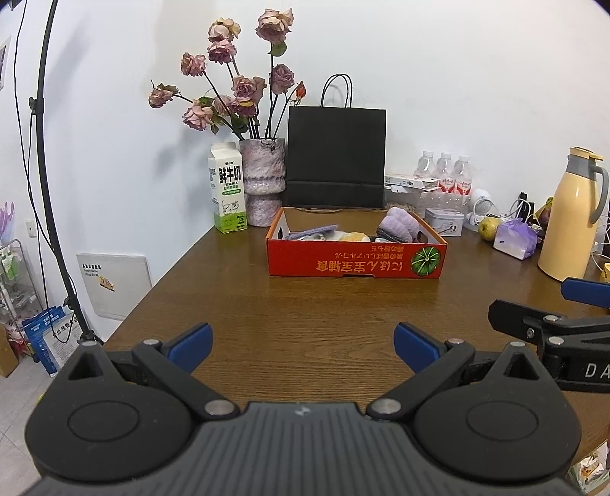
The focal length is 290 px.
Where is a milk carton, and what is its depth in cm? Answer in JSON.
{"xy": [225, 161], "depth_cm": 67.7}
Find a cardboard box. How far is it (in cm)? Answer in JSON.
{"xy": [316, 259], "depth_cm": 50.1}
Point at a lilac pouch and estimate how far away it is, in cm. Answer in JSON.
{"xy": [515, 238], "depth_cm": 59.0}
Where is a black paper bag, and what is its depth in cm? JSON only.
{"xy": [335, 157], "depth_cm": 70.8}
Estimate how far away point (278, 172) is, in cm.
73.5
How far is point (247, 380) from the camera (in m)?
0.293
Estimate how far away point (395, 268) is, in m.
0.503
